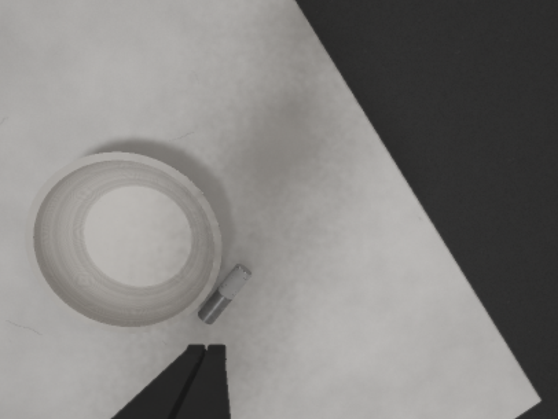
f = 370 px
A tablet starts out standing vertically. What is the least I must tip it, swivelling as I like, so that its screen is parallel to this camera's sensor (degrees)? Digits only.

79

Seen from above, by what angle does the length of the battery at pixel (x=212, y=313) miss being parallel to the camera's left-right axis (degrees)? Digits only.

51

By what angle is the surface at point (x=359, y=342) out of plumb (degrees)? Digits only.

90

